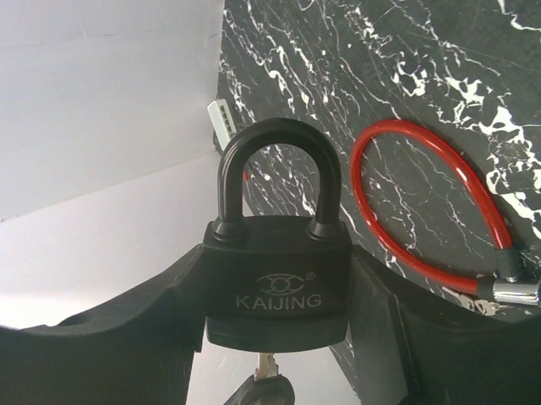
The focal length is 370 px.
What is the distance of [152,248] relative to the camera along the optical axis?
86.0cm

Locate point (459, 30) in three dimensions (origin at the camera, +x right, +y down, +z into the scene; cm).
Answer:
(14.9, -13.5, 28.2)

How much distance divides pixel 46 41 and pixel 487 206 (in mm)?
614

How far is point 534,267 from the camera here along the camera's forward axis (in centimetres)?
29.4

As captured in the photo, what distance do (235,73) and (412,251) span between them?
18.14 inches

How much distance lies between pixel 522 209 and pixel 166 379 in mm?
306

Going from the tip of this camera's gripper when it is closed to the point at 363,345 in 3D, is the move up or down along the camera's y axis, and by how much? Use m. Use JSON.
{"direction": "down", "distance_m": 0.024}

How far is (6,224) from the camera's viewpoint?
32.53 inches

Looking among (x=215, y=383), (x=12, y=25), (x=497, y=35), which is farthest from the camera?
(x=215, y=383)

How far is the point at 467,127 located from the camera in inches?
12.03

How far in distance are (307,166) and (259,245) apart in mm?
451

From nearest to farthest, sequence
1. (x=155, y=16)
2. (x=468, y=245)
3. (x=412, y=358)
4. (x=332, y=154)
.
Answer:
1. (x=412, y=358)
2. (x=332, y=154)
3. (x=468, y=245)
4. (x=155, y=16)

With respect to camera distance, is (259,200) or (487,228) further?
(259,200)

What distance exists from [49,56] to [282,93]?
1.178 ft

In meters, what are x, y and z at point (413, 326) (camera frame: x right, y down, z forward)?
(0.028, 0.024, 0.070)

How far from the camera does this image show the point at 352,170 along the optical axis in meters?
0.459

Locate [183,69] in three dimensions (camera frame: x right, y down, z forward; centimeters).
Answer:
(-16.8, -25.5, 71.1)

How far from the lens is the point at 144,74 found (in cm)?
67.9

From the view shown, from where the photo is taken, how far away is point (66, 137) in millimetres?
716

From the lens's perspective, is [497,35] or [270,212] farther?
[270,212]

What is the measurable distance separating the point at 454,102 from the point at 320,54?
193 mm

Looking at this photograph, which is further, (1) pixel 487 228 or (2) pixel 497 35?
(1) pixel 487 228

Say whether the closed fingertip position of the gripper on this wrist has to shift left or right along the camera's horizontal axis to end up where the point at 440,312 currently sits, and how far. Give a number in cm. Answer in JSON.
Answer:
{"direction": "right", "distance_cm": 3.2}

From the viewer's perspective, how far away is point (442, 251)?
1.251ft

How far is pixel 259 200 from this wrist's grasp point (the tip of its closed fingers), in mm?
662

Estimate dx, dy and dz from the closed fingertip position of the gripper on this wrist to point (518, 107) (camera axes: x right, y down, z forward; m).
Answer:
(0.180, -0.091, 0.113)

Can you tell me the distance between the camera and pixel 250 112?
0.688 meters
